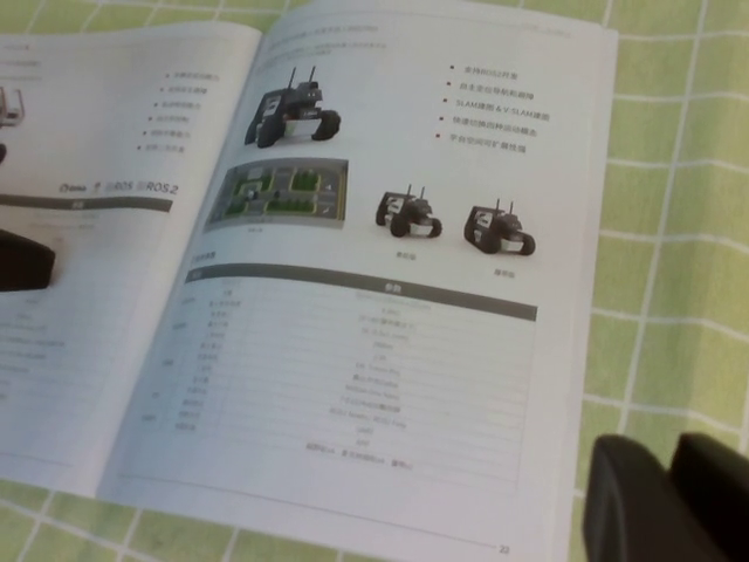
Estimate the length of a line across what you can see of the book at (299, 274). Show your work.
Real size ≈ 26.9 cm
Endpoints: (56, 264), (591, 287)
Apparent size = √((591 - 56)² + (287 - 264)²) = 535 px
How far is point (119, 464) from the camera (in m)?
0.322
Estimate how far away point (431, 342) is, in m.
0.311
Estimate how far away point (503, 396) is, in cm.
29.8
